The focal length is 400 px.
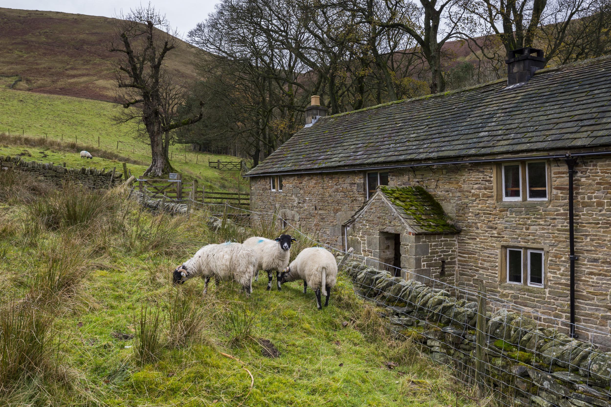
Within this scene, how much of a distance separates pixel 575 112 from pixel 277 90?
28.3 meters

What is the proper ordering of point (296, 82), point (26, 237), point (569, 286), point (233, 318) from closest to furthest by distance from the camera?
1. point (233, 318)
2. point (26, 237)
3. point (569, 286)
4. point (296, 82)

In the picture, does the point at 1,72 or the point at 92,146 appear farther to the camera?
the point at 1,72

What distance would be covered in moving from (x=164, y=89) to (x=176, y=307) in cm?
3018

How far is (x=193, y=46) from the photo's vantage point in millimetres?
29656

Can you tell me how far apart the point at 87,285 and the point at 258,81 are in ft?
85.7

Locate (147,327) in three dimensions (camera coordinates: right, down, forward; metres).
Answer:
(-1.79, 1.40, 4.49)

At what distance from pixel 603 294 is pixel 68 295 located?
11332 millimetres

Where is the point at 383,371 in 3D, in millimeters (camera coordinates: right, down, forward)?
(1139, 2446, 5801)

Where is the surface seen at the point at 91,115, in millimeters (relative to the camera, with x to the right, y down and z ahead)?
(-27445, -11228, 51031)

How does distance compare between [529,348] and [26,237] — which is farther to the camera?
[26,237]

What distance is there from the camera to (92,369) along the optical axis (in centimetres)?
411

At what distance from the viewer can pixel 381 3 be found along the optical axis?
86.5 ft

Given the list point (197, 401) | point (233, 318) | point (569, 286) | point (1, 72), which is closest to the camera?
point (197, 401)

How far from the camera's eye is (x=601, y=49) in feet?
72.2

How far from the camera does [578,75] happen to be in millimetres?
12977

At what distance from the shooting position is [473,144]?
1253 cm

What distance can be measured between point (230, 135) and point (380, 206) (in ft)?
69.2

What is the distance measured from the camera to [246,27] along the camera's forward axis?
88.7 ft

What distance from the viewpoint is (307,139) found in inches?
843

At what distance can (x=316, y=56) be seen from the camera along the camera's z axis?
28.0m

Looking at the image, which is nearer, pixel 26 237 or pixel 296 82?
pixel 26 237

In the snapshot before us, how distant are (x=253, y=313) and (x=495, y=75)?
3283cm
